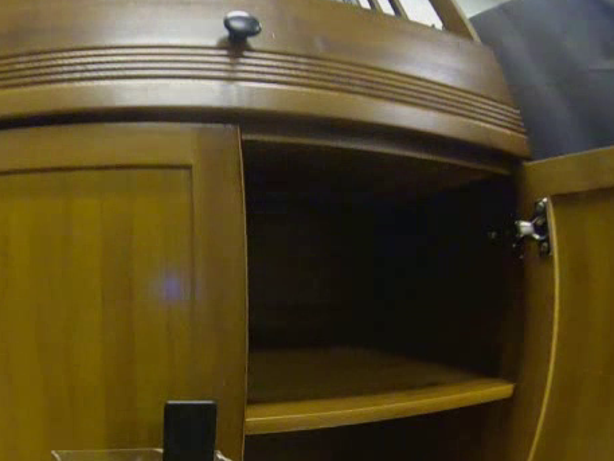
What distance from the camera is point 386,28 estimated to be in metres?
0.345

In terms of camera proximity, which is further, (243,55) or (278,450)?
(278,450)

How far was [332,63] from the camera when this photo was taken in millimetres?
309

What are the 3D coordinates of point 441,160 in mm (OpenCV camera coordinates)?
(115, -68, 346)

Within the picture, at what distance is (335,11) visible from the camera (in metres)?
0.329

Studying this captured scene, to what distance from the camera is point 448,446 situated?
0.412m

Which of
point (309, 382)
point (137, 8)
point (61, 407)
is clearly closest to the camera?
point (61, 407)

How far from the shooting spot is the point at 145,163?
0.808 ft

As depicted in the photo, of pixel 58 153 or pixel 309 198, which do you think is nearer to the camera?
pixel 58 153

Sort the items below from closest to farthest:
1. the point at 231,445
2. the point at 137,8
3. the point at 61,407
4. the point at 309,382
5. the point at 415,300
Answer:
the point at 61,407, the point at 231,445, the point at 137,8, the point at 309,382, the point at 415,300

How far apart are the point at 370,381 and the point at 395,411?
0.252 feet

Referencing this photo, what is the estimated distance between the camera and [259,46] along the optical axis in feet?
0.946

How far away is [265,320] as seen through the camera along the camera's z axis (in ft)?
1.958

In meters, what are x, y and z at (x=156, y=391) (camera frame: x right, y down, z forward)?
(-0.086, 0.109, 0.226)

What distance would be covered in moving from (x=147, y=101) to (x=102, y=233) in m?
0.099

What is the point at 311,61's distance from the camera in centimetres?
30.2

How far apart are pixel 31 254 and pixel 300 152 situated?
209 mm

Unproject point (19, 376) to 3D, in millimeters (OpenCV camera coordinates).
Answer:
(-167, 96, 197)

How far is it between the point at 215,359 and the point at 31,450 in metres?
0.138

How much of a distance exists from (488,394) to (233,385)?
0.223 meters

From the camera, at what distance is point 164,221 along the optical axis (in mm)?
245

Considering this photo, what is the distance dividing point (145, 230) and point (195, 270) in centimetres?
4.0

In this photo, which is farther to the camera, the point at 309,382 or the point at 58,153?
the point at 309,382
